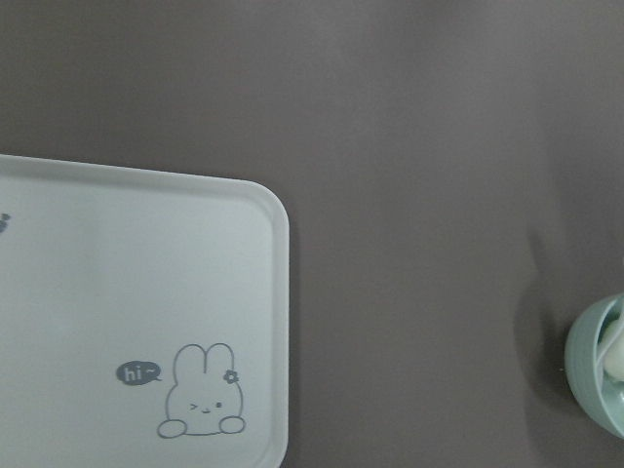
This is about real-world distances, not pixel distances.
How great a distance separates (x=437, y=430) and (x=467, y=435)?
31 mm

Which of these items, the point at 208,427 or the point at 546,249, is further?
the point at 546,249

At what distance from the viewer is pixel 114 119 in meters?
0.334

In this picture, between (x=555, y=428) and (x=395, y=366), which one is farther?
(x=555, y=428)

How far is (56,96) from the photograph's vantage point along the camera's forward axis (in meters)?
0.323

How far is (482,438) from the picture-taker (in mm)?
392

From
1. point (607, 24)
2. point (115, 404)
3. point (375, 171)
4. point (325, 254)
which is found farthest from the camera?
point (607, 24)

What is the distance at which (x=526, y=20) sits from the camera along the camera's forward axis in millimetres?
498

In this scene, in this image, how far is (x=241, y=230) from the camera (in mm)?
350

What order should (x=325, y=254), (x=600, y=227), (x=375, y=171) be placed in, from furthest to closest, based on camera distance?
(x=600, y=227) > (x=375, y=171) > (x=325, y=254)

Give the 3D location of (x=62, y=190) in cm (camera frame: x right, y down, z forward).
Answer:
(-17.2, -3.2, 31.3)

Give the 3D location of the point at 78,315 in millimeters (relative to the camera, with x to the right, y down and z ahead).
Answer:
(-156, 53, 303)

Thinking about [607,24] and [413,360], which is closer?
[413,360]

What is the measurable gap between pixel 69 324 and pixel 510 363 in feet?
1.199

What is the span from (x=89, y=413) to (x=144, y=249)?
0.114 meters

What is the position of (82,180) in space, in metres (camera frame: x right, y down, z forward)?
(-0.161, -0.039, 0.317)

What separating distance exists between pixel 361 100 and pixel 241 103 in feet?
0.361

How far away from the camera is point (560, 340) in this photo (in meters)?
0.439

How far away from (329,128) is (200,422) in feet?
0.833

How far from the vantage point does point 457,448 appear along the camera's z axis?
1.255 ft

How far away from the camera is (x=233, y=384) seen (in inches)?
12.93

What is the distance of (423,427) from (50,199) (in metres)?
0.334

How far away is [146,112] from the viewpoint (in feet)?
1.123
